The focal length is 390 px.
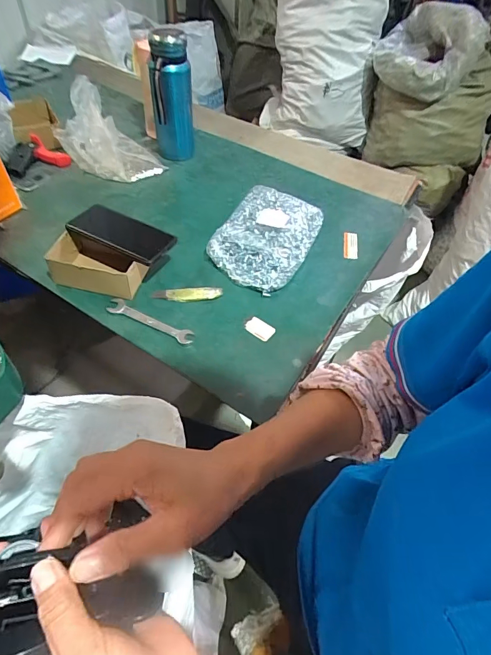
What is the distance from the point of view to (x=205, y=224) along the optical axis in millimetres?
751

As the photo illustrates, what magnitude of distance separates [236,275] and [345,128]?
1400mm

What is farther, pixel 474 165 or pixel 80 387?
pixel 474 165

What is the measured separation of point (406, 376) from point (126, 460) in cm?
23.3

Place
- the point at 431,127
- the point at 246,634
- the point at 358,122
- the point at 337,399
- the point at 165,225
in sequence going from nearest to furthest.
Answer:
1. the point at 337,399
2. the point at 246,634
3. the point at 165,225
4. the point at 431,127
5. the point at 358,122

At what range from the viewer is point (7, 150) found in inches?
25.97

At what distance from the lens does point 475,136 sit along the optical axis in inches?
50.72

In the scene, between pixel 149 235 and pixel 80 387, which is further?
pixel 80 387

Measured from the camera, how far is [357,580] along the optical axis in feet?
1.171

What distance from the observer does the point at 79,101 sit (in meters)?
0.712

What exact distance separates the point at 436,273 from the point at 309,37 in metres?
0.968

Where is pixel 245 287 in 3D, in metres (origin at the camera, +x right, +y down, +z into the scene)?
(0.001, -0.067, 0.641)

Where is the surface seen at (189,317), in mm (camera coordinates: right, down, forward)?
(-83, -14, 578)

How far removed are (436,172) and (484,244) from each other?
1.397ft

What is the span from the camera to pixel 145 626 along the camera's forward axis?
9.38 inches

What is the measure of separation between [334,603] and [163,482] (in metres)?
0.244

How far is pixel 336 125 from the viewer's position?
5.642 feet

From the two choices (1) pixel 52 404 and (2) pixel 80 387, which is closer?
(1) pixel 52 404

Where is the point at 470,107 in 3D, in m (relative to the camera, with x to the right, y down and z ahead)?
(0.690, -0.675, 1.191)

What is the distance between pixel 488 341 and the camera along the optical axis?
0.236 meters

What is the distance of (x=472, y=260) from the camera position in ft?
4.227

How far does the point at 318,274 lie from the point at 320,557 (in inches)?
17.15

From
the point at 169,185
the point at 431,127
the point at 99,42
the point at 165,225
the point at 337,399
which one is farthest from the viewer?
the point at 431,127
